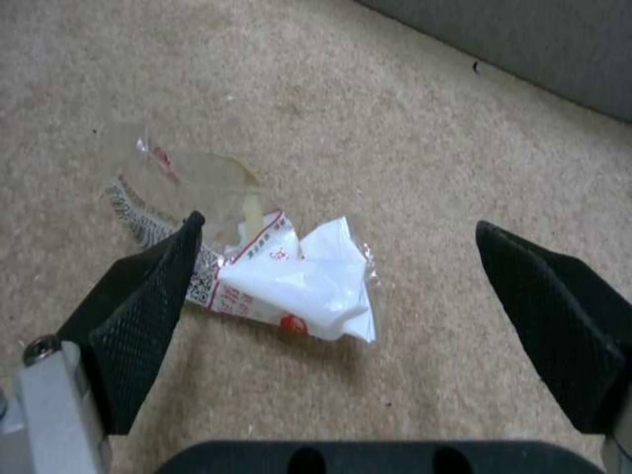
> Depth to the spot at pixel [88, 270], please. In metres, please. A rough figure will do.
0.14 m
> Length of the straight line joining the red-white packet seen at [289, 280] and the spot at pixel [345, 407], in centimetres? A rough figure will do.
5 cm
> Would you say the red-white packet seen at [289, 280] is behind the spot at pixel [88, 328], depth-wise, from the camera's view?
yes
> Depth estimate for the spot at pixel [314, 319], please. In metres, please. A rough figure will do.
0.13 m
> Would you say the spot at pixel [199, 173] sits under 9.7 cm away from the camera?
no
